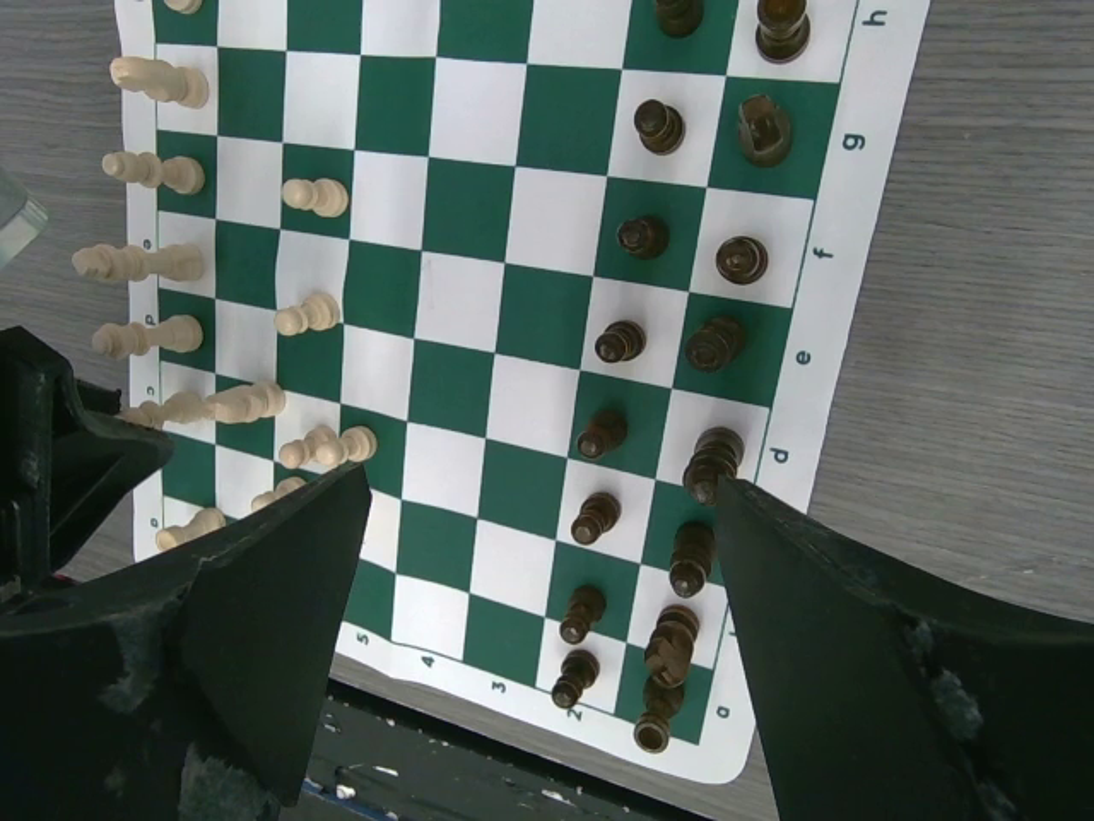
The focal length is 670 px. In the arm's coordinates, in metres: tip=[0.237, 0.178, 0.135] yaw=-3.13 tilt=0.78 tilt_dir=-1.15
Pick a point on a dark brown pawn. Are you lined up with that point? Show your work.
Dark brown pawn: pixel (587, 606)
Going straight down, the gripper lands at: (653, 407)
Gap right in the picture ≈ -0.023 m
Gap up in the picture ≈ -0.084 m
Picture right, in the arm's axes = (cos(yaw), sin(yaw)) = (cos(-3.13), sin(-3.13)) = (-1.000, -0.012)
Picture up, in the arm's axes = (-sin(yaw), cos(yaw)) = (0.012, -1.000)
Move = gap right × picture right + gap up × picture up = -0.023 × (-1.000, -0.012) + (-0.084) × (0.012, -1.000) = (0.022, 0.084) m
Target = tip + move = (0.237, 0.178) + (0.022, 0.084) = (0.259, 0.262) m
Length of the move = √(0.022² + 0.084²) = 0.087 m
Lined up (within 0.02 m)? 0.087 ≥ 0.02, so no
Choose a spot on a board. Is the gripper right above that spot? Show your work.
Board: pixel (472, 129)
Going straight down, the gripper lands at: (653, 407)
Gap right in the picture ≈ -0.074 m
Gap up in the picture ≈ 0.106 m
Picture right, in the arm's axes = (cos(yaw), sin(yaw)) = (cos(-3.13), sin(-3.13)) = (-1.000, -0.012)
Picture up, in the arm's axes = (-sin(yaw), cos(yaw)) = (0.012, -1.000)
Move = gap right × picture right + gap up × picture up = -0.074 × (-1.000, -0.012) + 0.106 × (0.012, -1.000) = (0.075, -0.105) m
Target = tip + move = (0.237, 0.178) + (0.075, -0.105) = (0.312, 0.073) m
Length of the move = √(0.075² + (-0.105)²) = 0.129 m
Lined up (within 0.02 m)? 0.129 ≥ 0.02, so no
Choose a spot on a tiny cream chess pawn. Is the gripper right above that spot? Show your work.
Tiny cream chess pawn: pixel (325, 197)
Going straight down, the gripper lands at: (653, 407)
Gap right in the picture ≈ -0.135 m
Gap up in the picture ≈ 0.082 m
Picture right, in the arm's axes = (cos(yaw), sin(yaw)) = (cos(-3.13), sin(-3.13)) = (-1.000, -0.012)
Picture up, in the arm's axes = (-sin(yaw), cos(yaw)) = (0.012, -1.000)
Move = gap right × picture right + gap up × picture up = -0.135 × (-1.000, -0.012) + 0.082 × (0.012, -1.000) = (0.136, -0.080) m
Target = tip + move = (0.237, 0.178) + (0.136, -0.080) = (0.373, 0.098) m
Length of the move = √(0.136² + (-0.080)²) = 0.158 m
Lined up (within 0.02 m)? 0.158 ≥ 0.02, so no
